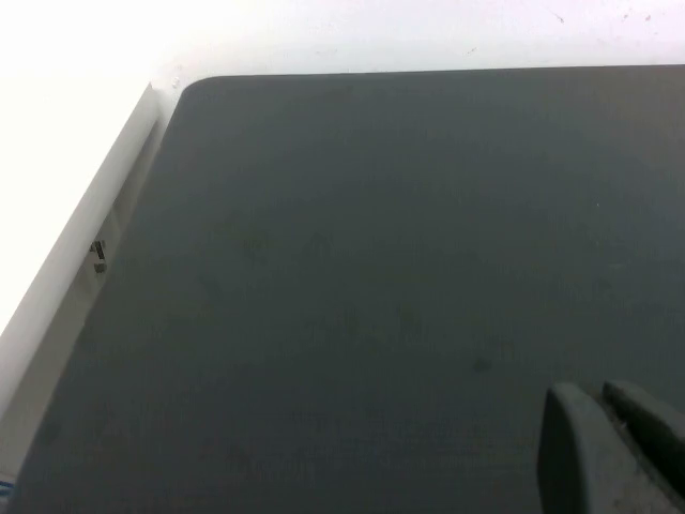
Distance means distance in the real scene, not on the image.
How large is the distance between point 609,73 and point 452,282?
305 mm

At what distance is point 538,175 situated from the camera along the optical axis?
1.450ft

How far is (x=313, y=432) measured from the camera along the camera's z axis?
295 millimetres

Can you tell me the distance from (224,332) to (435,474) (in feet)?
0.439

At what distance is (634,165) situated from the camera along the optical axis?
44.6cm

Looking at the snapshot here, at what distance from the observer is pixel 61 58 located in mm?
601

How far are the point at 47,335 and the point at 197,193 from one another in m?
0.132

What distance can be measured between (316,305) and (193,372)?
7.5 cm

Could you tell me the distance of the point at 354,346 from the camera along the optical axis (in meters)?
0.332

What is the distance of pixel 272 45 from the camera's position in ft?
1.930

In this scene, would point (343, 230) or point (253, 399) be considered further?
point (343, 230)

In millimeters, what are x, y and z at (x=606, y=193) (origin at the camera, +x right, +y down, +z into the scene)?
(173, -47, 422)

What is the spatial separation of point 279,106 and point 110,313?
0.822 feet

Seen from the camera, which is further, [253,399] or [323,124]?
[323,124]

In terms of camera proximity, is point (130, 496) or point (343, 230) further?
point (343, 230)

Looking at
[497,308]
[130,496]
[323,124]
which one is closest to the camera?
[130,496]

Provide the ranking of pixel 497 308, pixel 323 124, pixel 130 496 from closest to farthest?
pixel 130 496 < pixel 497 308 < pixel 323 124

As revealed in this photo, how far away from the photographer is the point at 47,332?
389 millimetres

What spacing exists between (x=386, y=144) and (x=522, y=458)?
27.2cm

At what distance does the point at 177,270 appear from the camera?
38.4cm

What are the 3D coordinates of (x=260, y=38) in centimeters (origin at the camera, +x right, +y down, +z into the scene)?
(-7.0, -20.5, 58.4)

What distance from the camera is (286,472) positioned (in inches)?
11.01

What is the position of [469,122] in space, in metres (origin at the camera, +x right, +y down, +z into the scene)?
(0.101, -0.111, 0.502)
